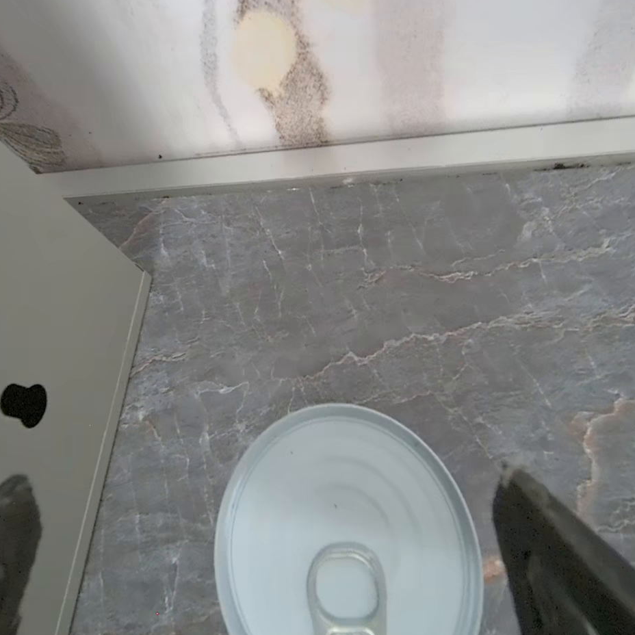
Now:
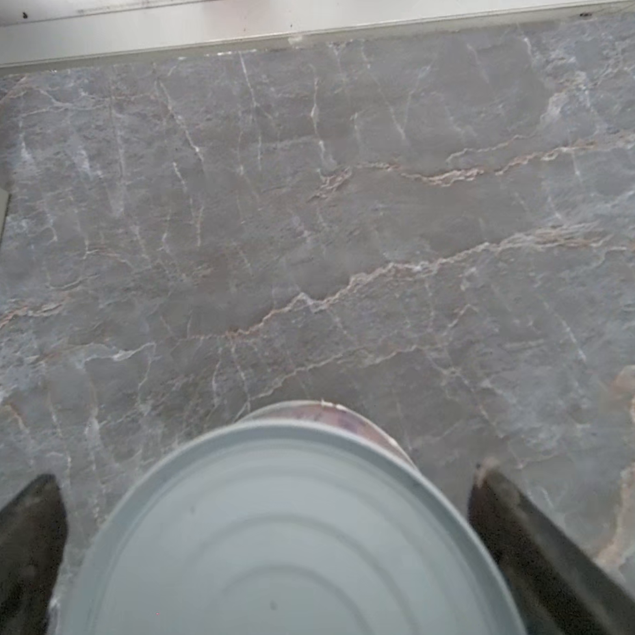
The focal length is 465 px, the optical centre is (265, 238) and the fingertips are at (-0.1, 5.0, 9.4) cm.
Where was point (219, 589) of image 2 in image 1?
[307, 493]
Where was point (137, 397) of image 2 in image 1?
[236, 419]
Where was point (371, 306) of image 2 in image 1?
[399, 363]
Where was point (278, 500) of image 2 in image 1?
[338, 447]
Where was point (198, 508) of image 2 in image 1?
[295, 451]
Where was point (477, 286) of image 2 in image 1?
[473, 352]
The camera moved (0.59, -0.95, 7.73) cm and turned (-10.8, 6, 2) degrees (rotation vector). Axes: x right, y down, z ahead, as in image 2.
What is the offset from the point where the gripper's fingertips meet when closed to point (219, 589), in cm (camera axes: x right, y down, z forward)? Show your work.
Match in image 1: (307, 493)
Lens distortion: small
Without the rotation = (307, 493) rotated by (10.8, -6, -2) degrees = (263, 387)
Parallax in y = 387 - 589 = -202 px
Pixels from centre = 387 - 238 = 149 px
Depth = (focal length * move down - pixels from centre * move ahead) / parallax = (465 * (-0.95) - 149 * 7.73) / (-202) = (-441.75 - 1151.77) / (-202) = -1593.52 / (-202) = 7.9 cm
Right of the camera ≈ -0.8 cm
Down from the camera ≈ 5.6 cm
Offset = (right, down, depth) - fingertips = (-0.8, 5.6, 7.9) - (-0.1, 5.0, 9.4) = (-0.7, 0.6, -1.5) cm
Between the fingers? yes
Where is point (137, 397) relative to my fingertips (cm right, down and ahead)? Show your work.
Match in image 1: (236, 419)
Lens distortion: small, but non-square pixels can throw off triangulation
Depth by eye ≈ 14.8 cm
Right of the camera ≈ -4.1 cm
Down from the camera ≈ 4.8 cm
Offset = (right, down, depth) - fingertips = (-4.1, 4.8, 14.8) - (-0.1, 5.0, 9.4) = (-4.0, -0.2, 5.4) cm
Between the fingers? no
